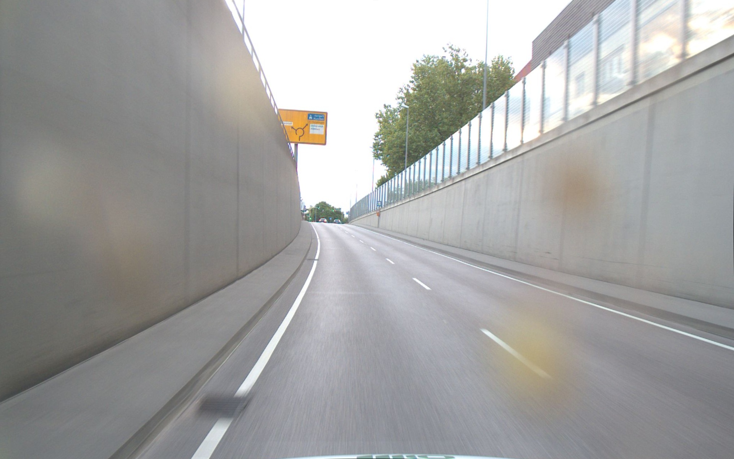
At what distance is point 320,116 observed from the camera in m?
44.0

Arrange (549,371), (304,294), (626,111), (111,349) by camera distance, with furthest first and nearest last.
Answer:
1. (626,111)
2. (304,294)
3. (549,371)
4. (111,349)

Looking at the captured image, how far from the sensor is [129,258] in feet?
22.8

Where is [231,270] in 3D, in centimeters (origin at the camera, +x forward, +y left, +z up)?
(1326, 304, -91)

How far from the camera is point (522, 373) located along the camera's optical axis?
22.1ft

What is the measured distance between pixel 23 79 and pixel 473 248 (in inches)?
1103

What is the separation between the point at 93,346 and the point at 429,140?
6620 cm

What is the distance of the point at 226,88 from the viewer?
12.5 meters

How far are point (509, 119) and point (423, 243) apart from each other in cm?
1543

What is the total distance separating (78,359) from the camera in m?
5.64

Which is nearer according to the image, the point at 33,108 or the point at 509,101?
the point at 33,108

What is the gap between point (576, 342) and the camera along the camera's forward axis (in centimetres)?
885

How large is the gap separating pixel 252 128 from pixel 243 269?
3.76 metres

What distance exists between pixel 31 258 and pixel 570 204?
17.2 m

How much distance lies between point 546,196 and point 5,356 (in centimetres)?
1951

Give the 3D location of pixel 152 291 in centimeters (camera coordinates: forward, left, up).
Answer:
(776, 277, -78)

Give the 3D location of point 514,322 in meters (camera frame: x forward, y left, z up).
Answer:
(10.61, -2.43, -1.59)

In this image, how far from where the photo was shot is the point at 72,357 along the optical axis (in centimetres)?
555

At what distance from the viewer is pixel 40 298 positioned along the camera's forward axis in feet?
16.4

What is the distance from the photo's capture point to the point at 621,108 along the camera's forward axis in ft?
54.0

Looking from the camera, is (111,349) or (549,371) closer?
(111,349)

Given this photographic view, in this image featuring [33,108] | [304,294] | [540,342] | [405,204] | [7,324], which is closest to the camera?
[7,324]

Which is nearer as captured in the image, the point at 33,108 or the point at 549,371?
the point at 33,108
